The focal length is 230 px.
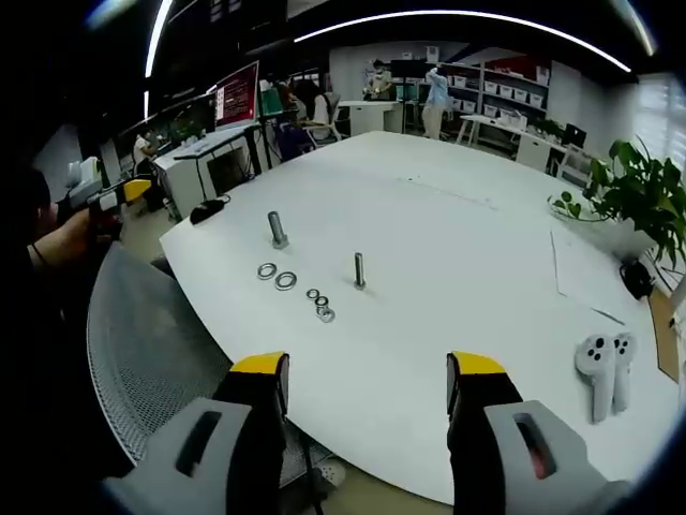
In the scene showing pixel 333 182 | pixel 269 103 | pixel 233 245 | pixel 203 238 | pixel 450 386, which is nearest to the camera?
pixel 450 386

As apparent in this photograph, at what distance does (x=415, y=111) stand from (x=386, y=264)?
4.831m

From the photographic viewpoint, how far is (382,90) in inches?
160.10

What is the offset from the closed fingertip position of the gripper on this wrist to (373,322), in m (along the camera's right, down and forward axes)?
(0.010, 0.027, 0.148)

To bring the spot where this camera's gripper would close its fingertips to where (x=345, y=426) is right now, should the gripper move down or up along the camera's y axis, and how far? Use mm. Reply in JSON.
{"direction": "down", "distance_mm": 116}

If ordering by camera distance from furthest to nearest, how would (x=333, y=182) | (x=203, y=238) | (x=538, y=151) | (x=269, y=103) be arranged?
(x=538, y=151) > (x=269, y=103) > (x=333, y=182) > (x=203, y=238)

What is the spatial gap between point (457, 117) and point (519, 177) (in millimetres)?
4727

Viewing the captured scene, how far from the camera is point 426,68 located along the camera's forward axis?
292.6cm

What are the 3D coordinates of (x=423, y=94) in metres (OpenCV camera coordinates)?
(1.573, -3.773, 4.149)

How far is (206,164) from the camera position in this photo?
67.43 inches

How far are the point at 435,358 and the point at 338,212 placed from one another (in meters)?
0.346

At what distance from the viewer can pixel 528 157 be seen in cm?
198.7

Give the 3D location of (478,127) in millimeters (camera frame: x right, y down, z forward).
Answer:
(2526, -2677, 3641)

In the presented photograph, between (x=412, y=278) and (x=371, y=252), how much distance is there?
0.273 feet

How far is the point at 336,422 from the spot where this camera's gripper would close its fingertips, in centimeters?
13.1

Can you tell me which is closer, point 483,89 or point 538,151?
point 538,151

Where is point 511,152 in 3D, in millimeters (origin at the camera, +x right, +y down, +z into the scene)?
(3168, -2112, 3473)

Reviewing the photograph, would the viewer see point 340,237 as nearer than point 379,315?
No

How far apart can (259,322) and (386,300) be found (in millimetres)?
176

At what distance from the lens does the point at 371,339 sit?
10.15 inches

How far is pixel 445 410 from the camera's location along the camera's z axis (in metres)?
0.183

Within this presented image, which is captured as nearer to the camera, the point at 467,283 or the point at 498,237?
the point at 467,283

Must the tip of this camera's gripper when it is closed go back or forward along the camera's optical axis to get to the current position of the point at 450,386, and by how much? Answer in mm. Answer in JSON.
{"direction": "back", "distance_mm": 45}

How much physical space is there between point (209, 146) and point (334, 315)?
2.193ft

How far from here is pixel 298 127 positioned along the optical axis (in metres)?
2.241

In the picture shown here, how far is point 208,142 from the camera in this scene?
59.9 centimetres

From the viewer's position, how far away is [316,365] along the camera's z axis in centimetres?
23.6
